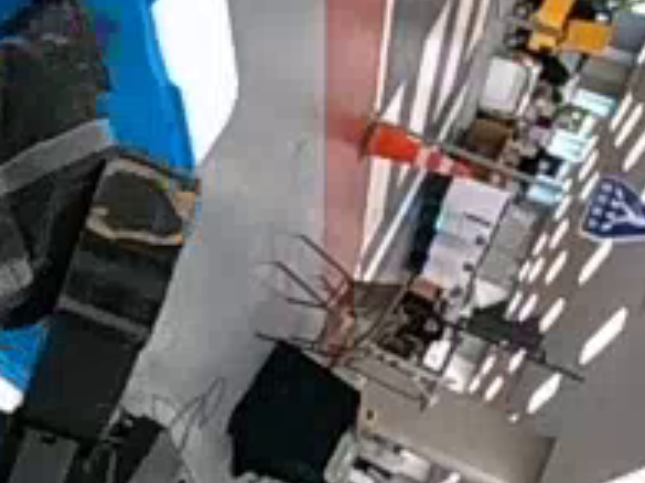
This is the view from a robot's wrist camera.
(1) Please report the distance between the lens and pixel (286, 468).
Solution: 4.92 m.
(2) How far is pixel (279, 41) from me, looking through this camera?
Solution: 3.05 m.
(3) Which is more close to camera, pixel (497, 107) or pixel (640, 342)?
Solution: Pixel (640, 342).
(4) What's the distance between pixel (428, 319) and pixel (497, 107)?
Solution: 2.79 m.
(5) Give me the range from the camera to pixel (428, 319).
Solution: 9.38 m.
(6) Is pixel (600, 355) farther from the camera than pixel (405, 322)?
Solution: No.
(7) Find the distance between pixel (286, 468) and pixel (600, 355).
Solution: 3.85 m.
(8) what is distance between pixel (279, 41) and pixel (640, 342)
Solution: 4.79 m.
